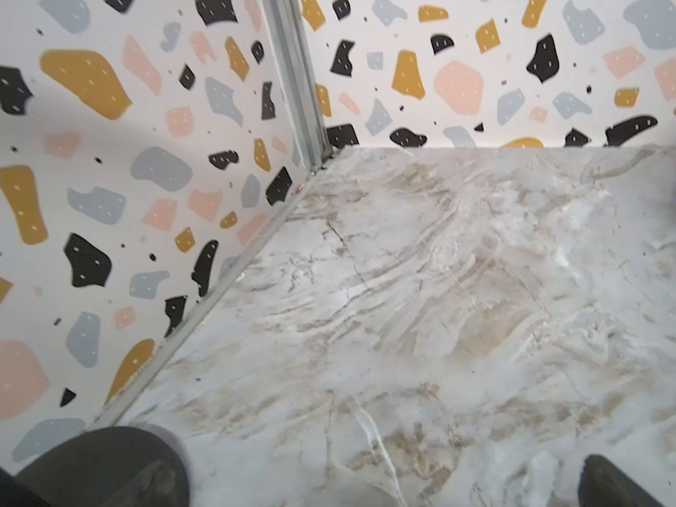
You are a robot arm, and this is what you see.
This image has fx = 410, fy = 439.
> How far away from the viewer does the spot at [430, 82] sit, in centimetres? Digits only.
46.9
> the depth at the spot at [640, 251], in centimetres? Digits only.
27.5
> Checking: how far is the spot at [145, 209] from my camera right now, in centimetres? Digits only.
36.9
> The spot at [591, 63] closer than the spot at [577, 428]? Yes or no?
No
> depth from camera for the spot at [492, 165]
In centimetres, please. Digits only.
41.3
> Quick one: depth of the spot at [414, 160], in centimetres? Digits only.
46.1
